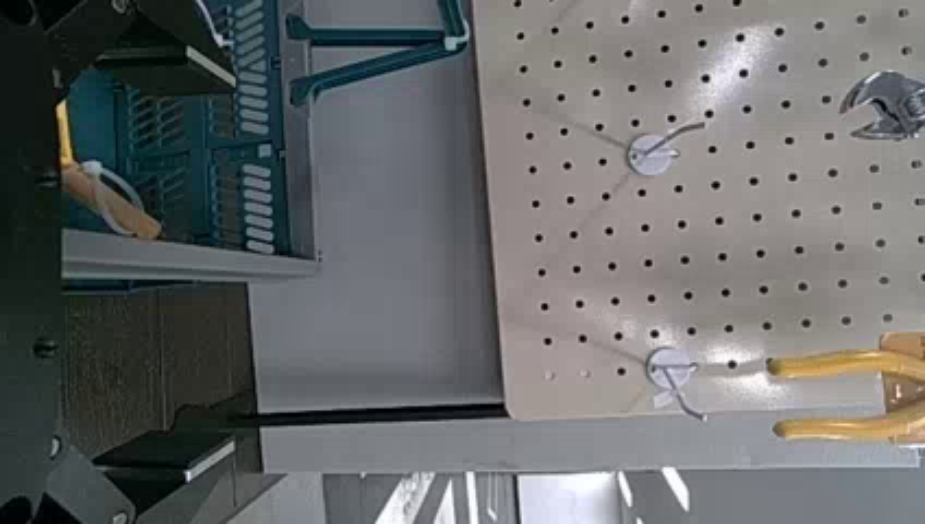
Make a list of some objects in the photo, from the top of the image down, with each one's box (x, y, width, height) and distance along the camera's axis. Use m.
1. beige pegboard: [473, 0, 452, 419]; 0.380 m
2. teal plastic basket: [68, 0, 222, 255]; 0.324 m
3. orange-handled tool: [57, 103, 104, 137]; 0.280 m
4. white pegboard hook: [628, 122, 79, 55]; 0.381 m
5. white pegboard hook: [646, 347, 61, 74]; 0.380 m
6. yellow-handled pliers: [768, 349, 157, 92]; 0.278 m

